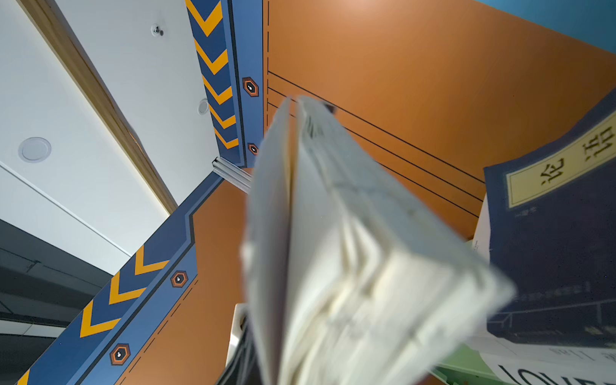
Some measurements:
spatial distance point (489, 154) to the blue book at (577, 249) - 29.9 cm
distance from camera to point (584, 31) - 27.0 cm
the blue book at (577, 249) distance from lens - 14.7 cm
point (425, 86) range from camera - 37.9 cm
point (148, 79) depth - 165.5 cm
